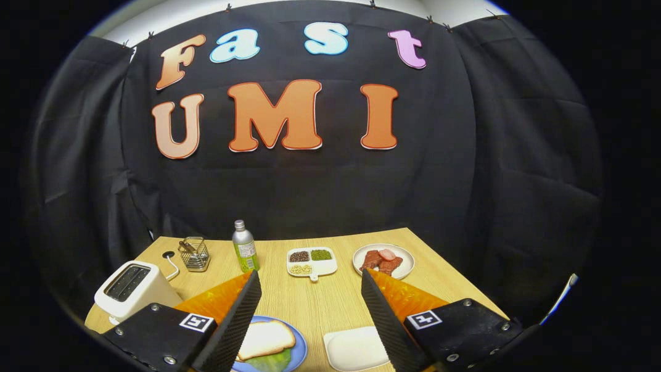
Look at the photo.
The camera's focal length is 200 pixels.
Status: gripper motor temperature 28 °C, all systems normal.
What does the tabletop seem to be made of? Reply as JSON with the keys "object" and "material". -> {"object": "tabletop", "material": "wood"}
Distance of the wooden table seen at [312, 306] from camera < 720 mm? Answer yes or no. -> yes
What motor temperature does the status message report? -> The status message reports a gripper motor temperature of 28 °C.
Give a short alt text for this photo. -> Robot gripper over a table of food
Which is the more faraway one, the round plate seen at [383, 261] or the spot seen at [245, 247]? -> the round plate
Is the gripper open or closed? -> It is open
